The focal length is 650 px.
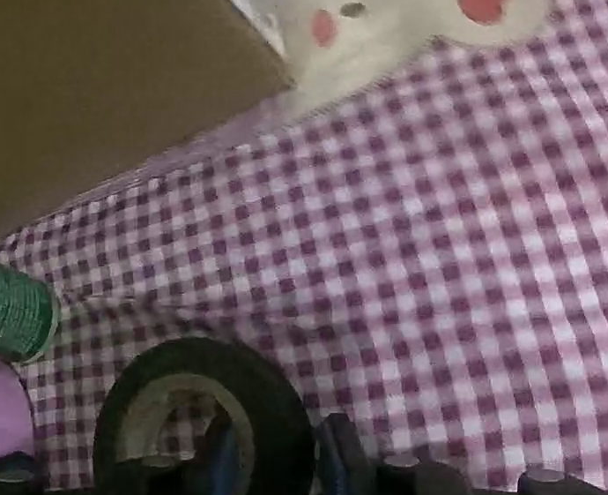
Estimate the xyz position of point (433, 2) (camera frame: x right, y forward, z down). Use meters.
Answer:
(0.038, 0.181, -0.071)

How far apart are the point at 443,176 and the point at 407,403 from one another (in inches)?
2.19

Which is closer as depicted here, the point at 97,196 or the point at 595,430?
the point at 595,430

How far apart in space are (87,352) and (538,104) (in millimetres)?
142

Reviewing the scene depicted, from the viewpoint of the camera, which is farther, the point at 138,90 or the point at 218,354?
the point at 138,90

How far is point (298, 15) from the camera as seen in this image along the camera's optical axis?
0.20 metres

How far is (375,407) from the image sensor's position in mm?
146

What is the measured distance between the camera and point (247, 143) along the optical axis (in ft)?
0.62

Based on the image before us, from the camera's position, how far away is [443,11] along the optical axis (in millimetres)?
178

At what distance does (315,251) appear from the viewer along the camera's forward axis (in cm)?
16.7

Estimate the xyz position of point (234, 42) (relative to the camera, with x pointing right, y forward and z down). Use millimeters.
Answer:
(-18, 169, -54)

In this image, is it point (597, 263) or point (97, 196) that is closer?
point (597, 263)

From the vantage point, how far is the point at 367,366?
0.15 meters

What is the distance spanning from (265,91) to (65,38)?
0.06 metres

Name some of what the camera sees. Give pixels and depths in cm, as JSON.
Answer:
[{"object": "tape roll", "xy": [200, 358], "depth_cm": 14.6}]

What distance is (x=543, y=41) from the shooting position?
0.532 ft

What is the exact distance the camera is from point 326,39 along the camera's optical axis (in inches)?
7.51

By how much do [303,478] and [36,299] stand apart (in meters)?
0.10
